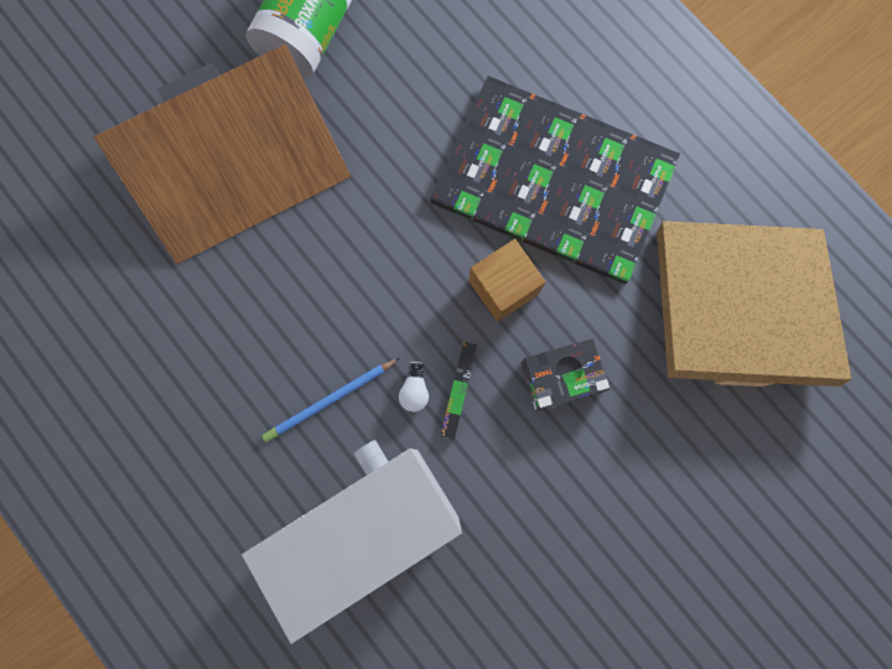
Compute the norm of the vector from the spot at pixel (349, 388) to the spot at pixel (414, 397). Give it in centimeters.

6.0

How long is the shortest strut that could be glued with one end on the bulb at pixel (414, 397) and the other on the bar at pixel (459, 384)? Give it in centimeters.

1.8

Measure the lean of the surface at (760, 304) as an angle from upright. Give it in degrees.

77

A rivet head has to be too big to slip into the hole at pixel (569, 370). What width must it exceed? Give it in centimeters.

2.3

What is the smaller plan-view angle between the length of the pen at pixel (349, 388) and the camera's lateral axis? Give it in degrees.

31

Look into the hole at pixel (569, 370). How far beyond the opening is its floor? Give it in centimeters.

0.5

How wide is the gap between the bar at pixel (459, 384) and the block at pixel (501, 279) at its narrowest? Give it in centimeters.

2.9

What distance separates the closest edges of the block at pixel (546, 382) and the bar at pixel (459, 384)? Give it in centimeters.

4.1

